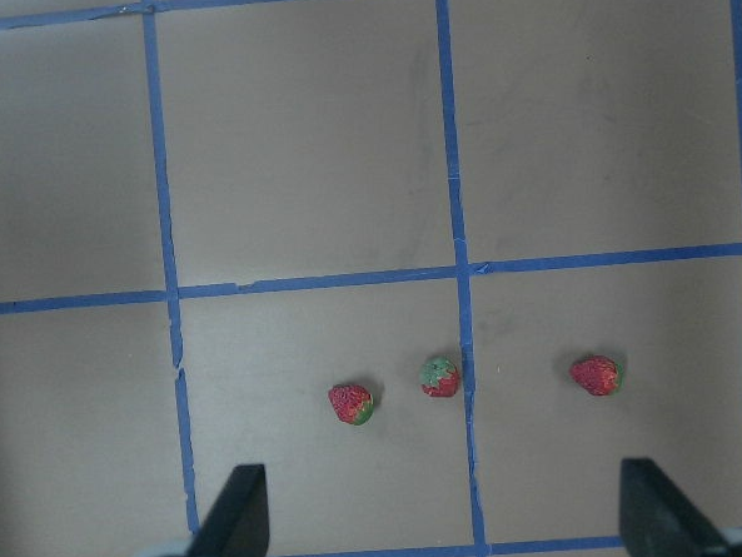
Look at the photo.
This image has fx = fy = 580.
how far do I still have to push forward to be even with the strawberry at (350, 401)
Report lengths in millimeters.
299 mm

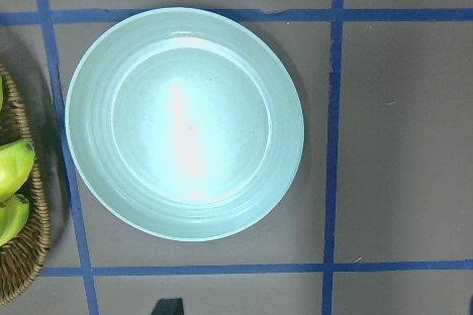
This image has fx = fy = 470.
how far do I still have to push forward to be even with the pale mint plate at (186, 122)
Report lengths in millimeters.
264 mm

